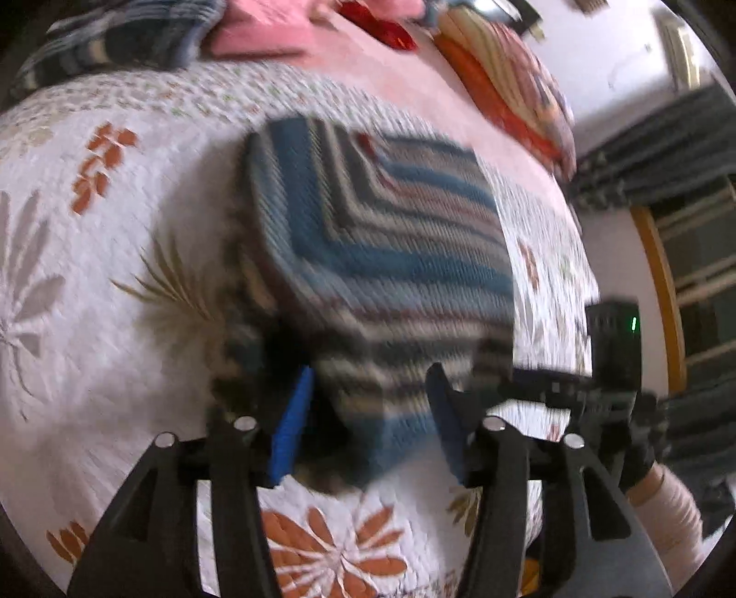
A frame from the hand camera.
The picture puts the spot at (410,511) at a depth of 19.5cm.
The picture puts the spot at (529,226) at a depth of 49.9cm.
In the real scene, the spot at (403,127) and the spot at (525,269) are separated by 29.9cm, point to point.
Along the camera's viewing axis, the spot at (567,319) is 48.5cm out.
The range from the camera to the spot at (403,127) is 35.0cm.
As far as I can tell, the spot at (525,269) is 42.1cm from the camera.
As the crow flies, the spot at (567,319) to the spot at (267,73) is 66.8cm.
